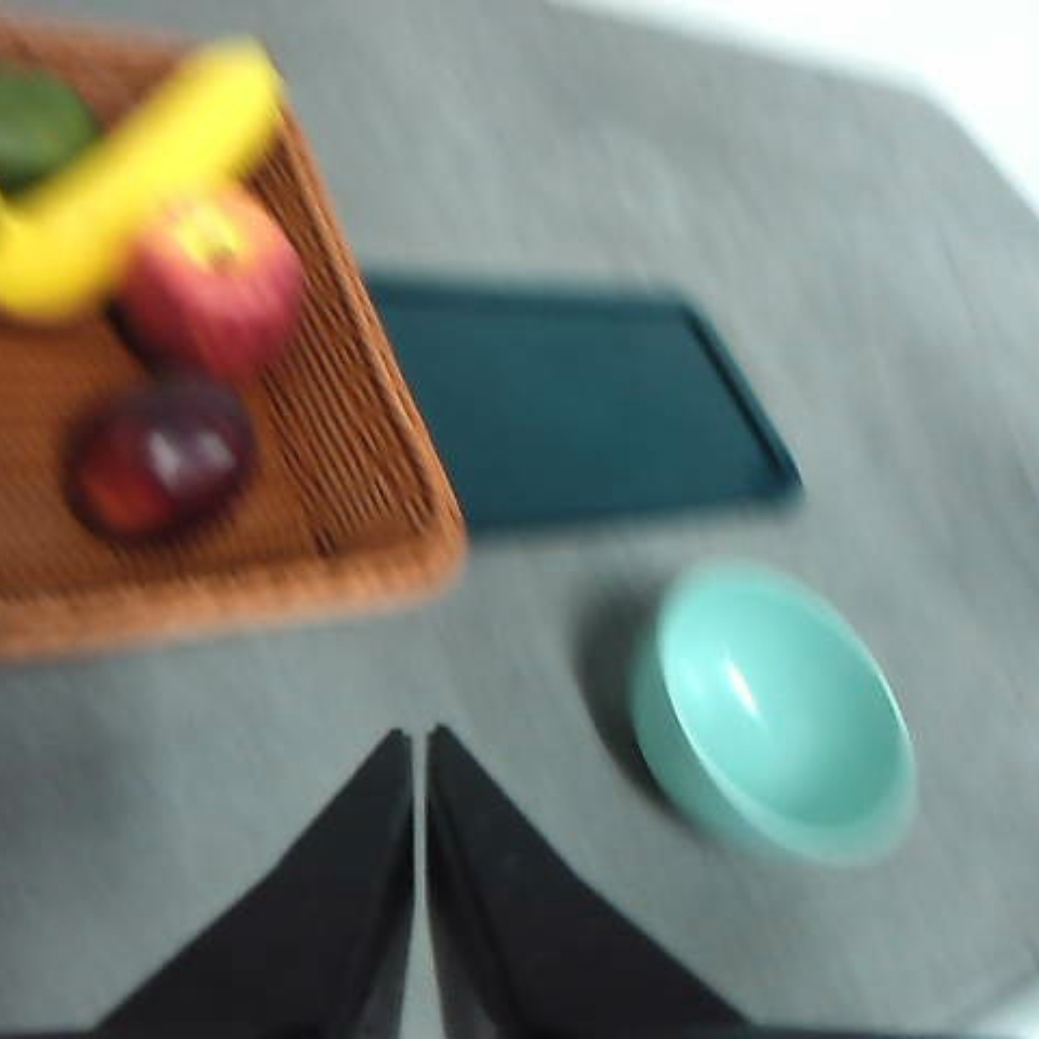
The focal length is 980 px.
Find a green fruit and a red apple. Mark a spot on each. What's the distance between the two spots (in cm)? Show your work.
Green fruit: at (22, 124), depth ≈ 38.9 cm
Red apple: at (215, 282), depth ≈ 36.6 cm
Difference across the image ≈ 10.5 cm
Depth difference = 38.9 - 36.6 = 2.3 cm
Distance = √(difference across the image² + depth difference²) = √(10.5² + 2.3²) = 10.7 cm
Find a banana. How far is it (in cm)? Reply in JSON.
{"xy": [37, 258], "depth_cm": 35.3}
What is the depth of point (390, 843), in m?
0.093
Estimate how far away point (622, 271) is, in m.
0.619
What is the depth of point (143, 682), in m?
0.347
